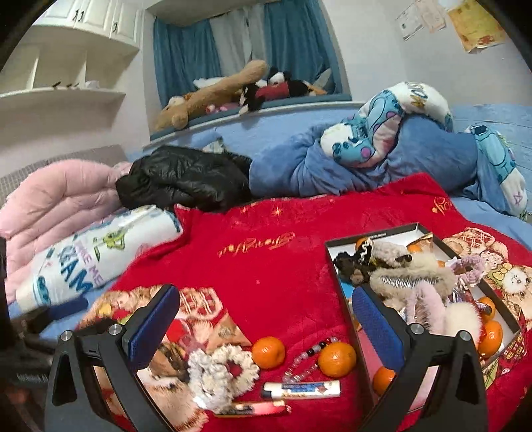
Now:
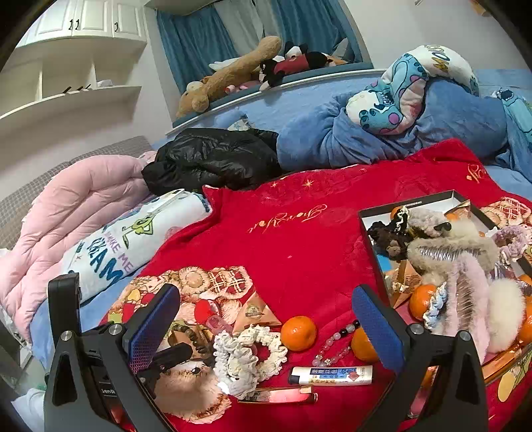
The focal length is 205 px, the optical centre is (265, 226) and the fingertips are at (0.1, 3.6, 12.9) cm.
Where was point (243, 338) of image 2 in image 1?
[217, 356]
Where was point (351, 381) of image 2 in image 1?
[320, 394]
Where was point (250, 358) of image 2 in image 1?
[225, 374]
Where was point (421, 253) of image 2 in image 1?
[382, 281]
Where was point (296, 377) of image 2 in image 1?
[268, 392]
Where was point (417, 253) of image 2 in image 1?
[379, 281]
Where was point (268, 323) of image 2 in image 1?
[239, 343]
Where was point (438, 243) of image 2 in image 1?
[399, 273]
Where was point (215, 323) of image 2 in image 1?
[188, 342]
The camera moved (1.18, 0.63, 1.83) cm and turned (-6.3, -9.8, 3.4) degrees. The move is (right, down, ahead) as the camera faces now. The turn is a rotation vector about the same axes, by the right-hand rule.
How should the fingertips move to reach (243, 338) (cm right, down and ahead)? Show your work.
Same point in image 1: (217, 356)
Lens distortion: too large to triangulate
Depth by eye ≈ 19.2 cm
Right of the camera ≈ -2.3 cm
Down from the camera ≈ 11.8 cm
From the fingertips = (right, down, depth) - fingertips = (-2.3, 11.8, 19.2) - (0.1, 3.6, 12.9) = (-2.4, 8.2, 6.3) cm
Between the fingers? no
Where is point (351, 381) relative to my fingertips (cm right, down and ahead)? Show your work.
Same point in image 1: (320, 394)
Lens distortion: too large to triangulate
Depth by eye ≈ 12.8 cm
Right of the camera ≈ 7.5 cm
Down from the camera ≈ 13.5 cm
From the fingertips = (right, down, depth) - fingertips = (7.5, 13.5, 12.8) - (0.1, 3.6, 12.9) = (7.4, 9.9, -0.1) cm
Between the fingers? no
